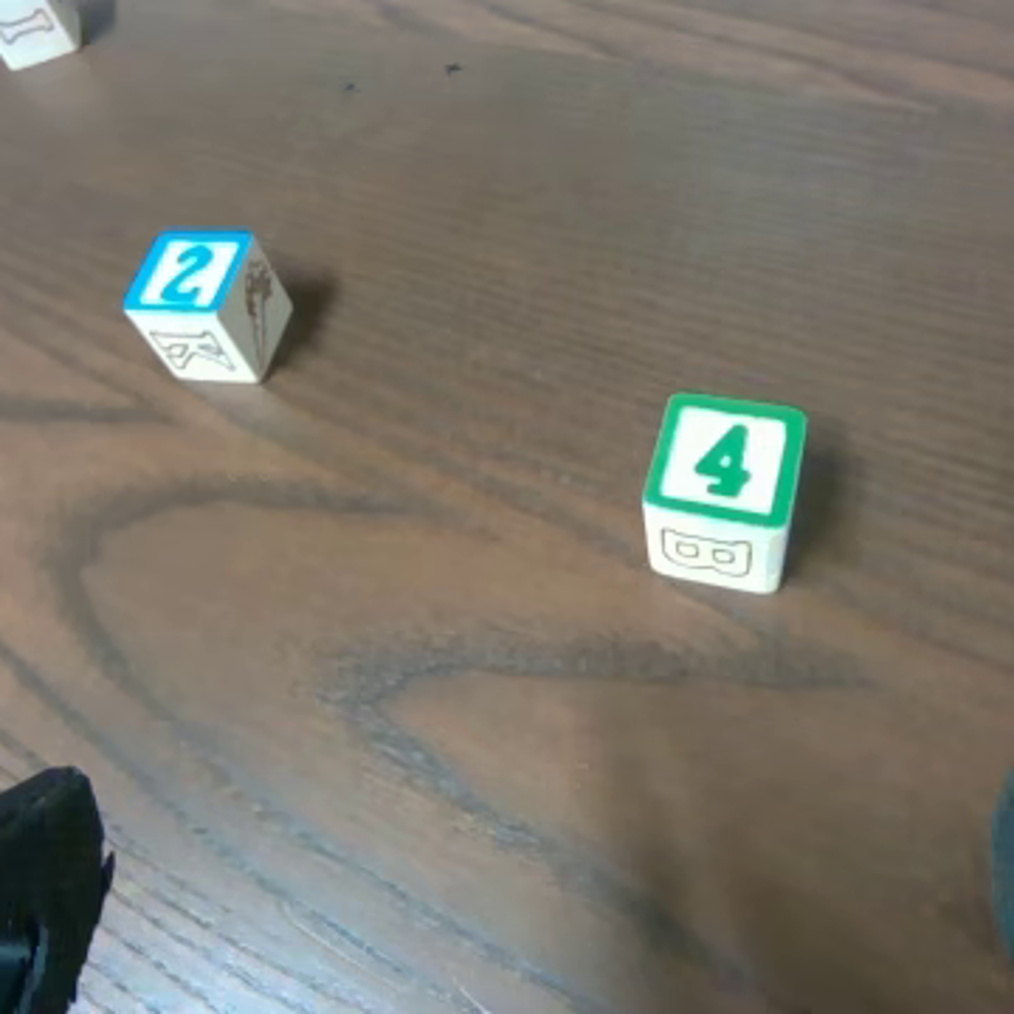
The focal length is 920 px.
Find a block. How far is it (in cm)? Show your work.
Position in the image: (719, 497)
Endpoints: (705, 581), (735, 400)
Span in the image = √((735 − 705)² + (581 − 400)²) = 183 px
Actual span ≈ 4.0 cm
Depth = focal length × actual span / span in the image = 920 × 4.0 / 183 = 20.1 cm
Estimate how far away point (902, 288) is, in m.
0.24
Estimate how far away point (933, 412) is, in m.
0.22
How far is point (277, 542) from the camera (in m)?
0.23
